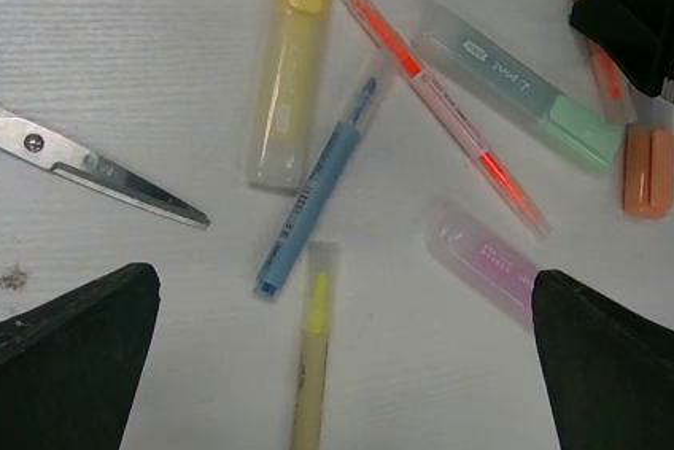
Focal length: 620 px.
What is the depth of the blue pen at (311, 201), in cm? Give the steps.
Actual span ≈ 12.1 cm
Edge pixels: (262, 294), (390, 54)
Apparent span = √((390 − 262)² + (294 − 54)²) = 272 px
Distance from the camera = focal length × actual span / apparent span = 620 × 12.1 / 272 = 27.6 cm
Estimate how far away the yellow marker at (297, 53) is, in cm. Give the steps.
Actual span ≈ 2.4 cm
Edge pixels: (267, 48), (322, 57)
Apparent span = √((322 − 267)² + (57 − 48)²) = 56 px
Distance from the camera = focal length × actual span / apparent span = 620 × 2.4 / 56 = 26.6 cm
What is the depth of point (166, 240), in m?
0.248
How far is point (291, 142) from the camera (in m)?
0.257
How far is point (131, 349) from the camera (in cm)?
13.5
